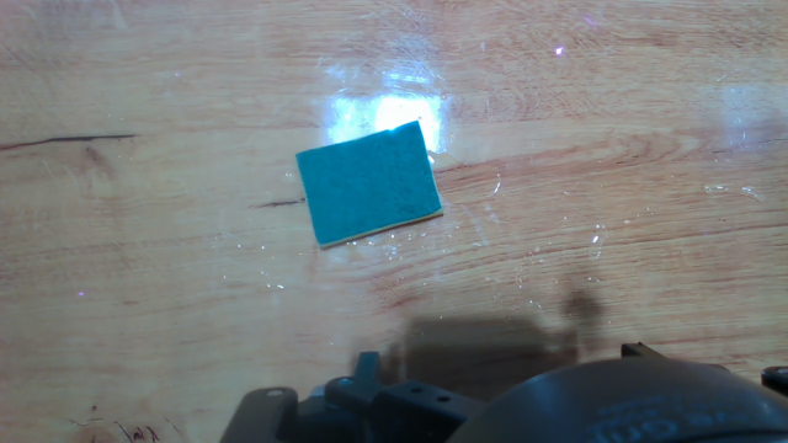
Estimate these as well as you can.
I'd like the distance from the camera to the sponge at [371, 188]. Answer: 40.2cm
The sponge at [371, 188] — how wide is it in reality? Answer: 9.2cm
